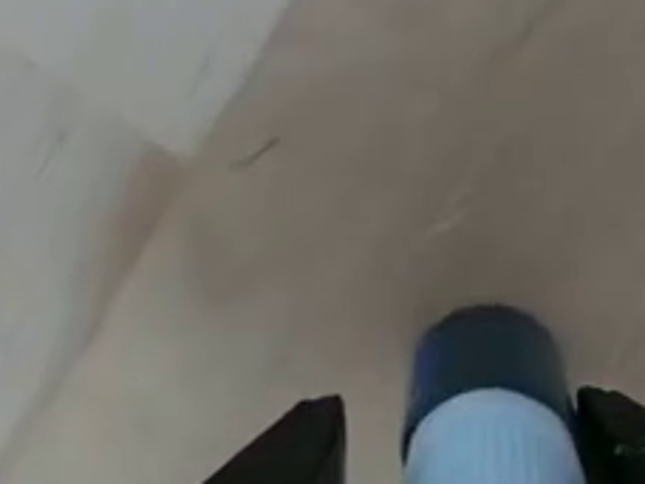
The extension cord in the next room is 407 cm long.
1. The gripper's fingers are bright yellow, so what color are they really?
Black
2. The spot at x=137, y=208 or the point at pixel x=485, y=479, which one's closer?
The point at pixel x=485, y=479.
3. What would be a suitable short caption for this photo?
Gripper around a small cylindrical object
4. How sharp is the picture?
The picture is soft and blurry, with little fine detail.
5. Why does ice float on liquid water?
Ice floats because it is less dense than liquid water.
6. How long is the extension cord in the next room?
The extension cord in the next room is 407 cm long.
